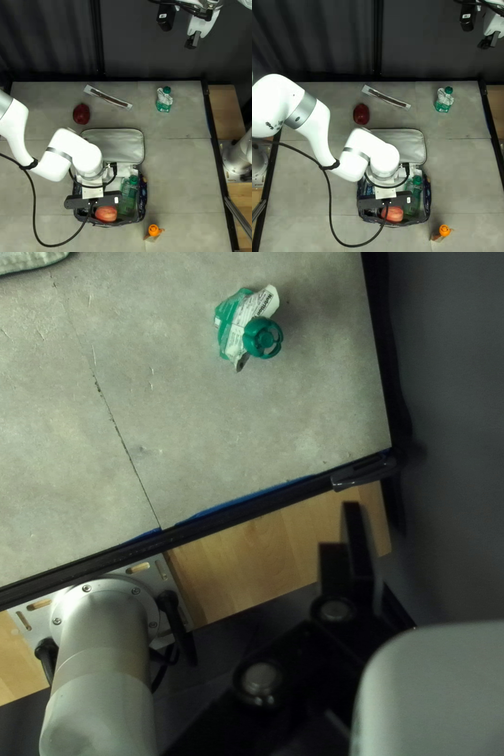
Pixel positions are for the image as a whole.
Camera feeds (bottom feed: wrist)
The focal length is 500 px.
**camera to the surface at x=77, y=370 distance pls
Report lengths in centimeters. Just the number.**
51.7

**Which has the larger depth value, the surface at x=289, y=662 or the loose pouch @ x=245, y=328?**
loose pouch @ x=245, y=328

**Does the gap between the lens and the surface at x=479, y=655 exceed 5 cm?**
yes

